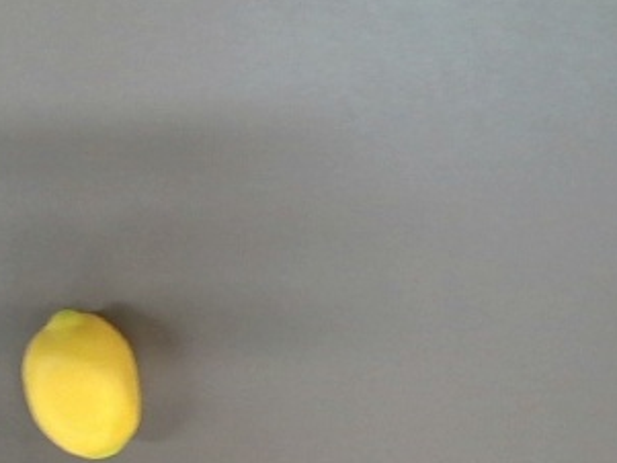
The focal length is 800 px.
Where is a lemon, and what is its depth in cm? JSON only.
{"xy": [78, 365], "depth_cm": 44.0}
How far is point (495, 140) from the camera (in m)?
0.452
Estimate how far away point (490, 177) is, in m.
0.458
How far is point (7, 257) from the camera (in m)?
0.475
